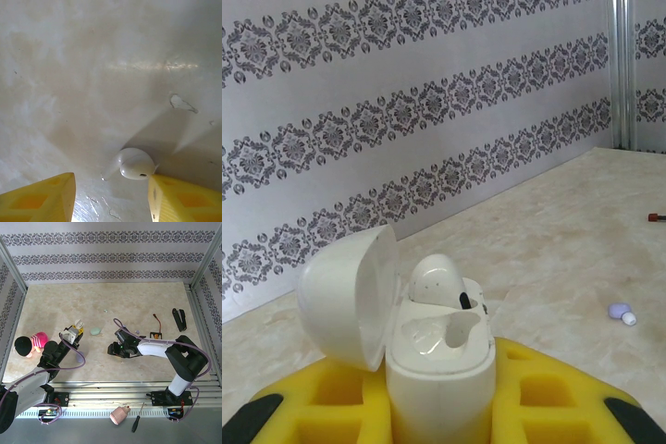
the spot at column 360, row 407 camera depth:
6.1 cm
measured depth of the open white pebble-shaped case at pixel column 441, row 361:
6.2 cm
the spot at column 343, row 357 range from camera:
6.6 cm
measured depth of the spot at column 314, row 112:
52.5 cm
estimated depth of the spot at column 294, row 168:
53.0 cm
